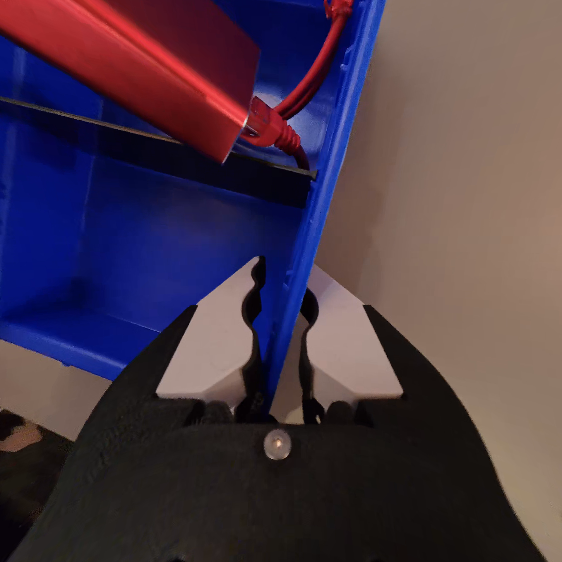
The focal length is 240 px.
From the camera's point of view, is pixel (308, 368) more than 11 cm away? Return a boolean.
false
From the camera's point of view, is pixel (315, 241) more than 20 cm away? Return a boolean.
false
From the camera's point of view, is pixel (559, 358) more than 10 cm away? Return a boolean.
true
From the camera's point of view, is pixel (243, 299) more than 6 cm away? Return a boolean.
true
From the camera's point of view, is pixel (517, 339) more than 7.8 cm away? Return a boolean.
true
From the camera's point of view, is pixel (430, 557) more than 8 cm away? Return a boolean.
false
